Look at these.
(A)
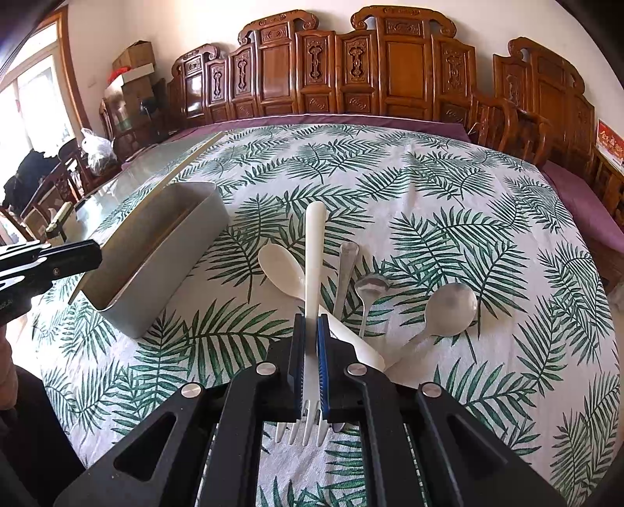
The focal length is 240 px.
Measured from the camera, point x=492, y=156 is thirty-nine centimetres away.
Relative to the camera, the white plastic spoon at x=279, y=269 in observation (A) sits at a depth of twenty-two centimetres.
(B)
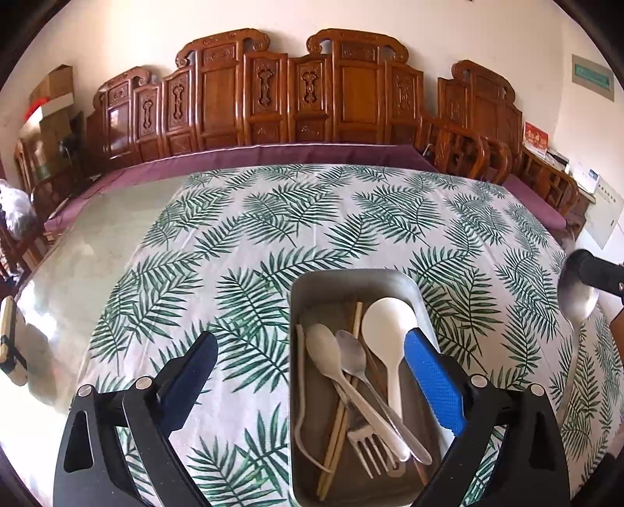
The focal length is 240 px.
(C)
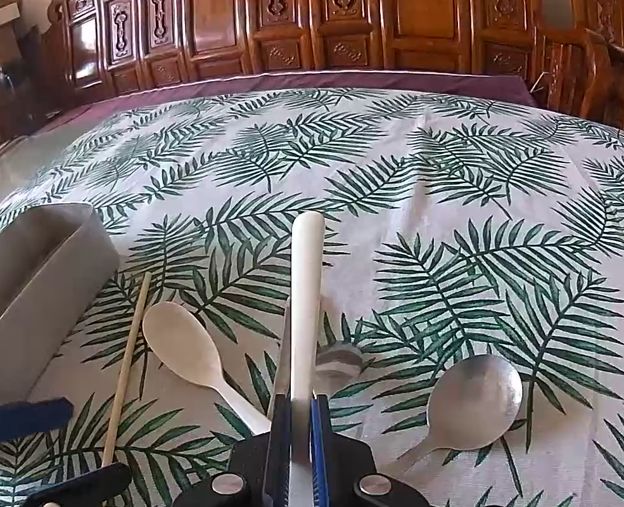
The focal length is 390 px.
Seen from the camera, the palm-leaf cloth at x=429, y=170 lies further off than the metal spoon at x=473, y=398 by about nineteen centimetres.
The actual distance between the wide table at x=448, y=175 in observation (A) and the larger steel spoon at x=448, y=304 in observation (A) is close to twenty-seven centimetres.
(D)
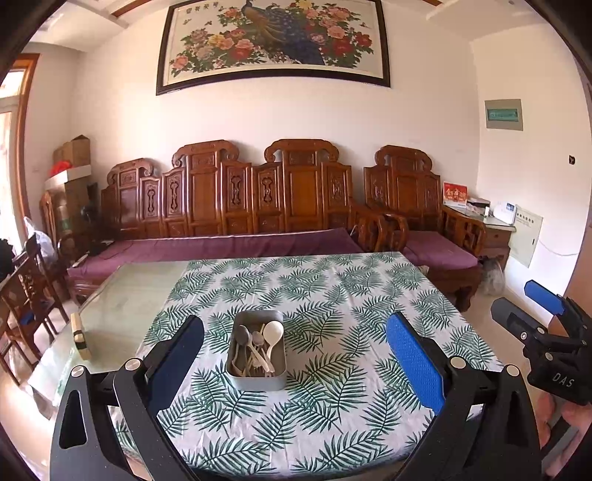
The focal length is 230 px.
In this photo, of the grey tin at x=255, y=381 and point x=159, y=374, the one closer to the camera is point x=159, y=374.
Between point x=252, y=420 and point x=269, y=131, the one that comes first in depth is point x=252, y=420.
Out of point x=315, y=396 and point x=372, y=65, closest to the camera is point x=315, y=396.
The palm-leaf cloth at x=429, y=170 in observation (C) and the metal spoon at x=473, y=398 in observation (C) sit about twenty-four centimetres from each other.
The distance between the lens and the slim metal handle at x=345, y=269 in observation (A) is twenty-three centimetres.
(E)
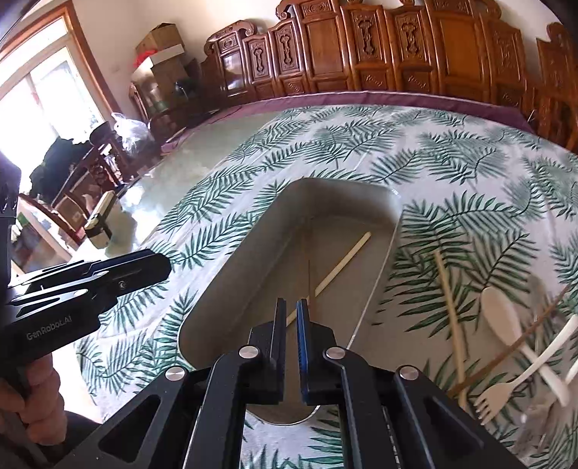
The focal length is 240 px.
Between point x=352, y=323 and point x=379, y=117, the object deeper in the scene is point x=379, y=117.
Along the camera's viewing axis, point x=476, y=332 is thirteen centimetres out.
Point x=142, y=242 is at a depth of thirty-eight centimetres.
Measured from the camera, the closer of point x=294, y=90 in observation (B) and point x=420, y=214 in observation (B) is point x=420, y=214 in observation (B).
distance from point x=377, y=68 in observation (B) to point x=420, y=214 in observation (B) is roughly one hundred one centimetres
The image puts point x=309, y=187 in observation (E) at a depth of twenty-five centimetres.
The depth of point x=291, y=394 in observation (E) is fifteen centimetres.
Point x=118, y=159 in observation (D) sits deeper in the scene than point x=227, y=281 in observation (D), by fifty-eight centimetres.
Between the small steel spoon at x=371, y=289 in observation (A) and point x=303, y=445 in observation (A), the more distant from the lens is the small steel spoon at x=371, y=289 in observation (A).
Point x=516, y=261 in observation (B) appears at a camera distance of thirty-two centimetres.
